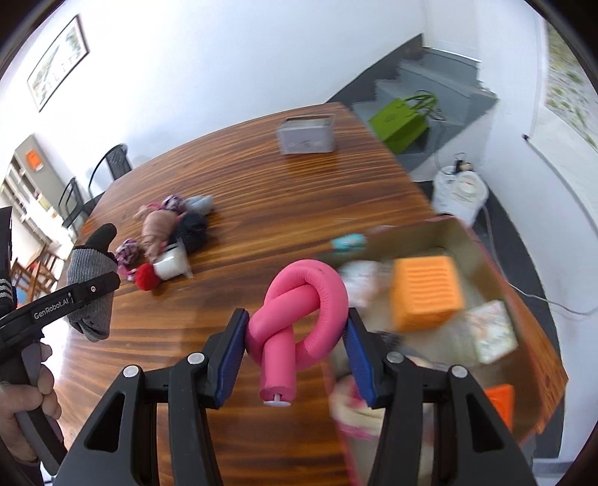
sensor-to-surface at x=213, y=102 distance: 1.512 metres
sensor-to-surface at x=101, y=313 distance: 0.155 metres
sensor-to-surface at x=333, y=288 distance: 0.108 metres
sensor-to-surface at x=141, y=285 distance: 0.283 metres
sensor-to-surface at x=343, y=286 distance: 0.111 metres
sensor-to-surface at x=148, y=82 distance: 1.241 metres
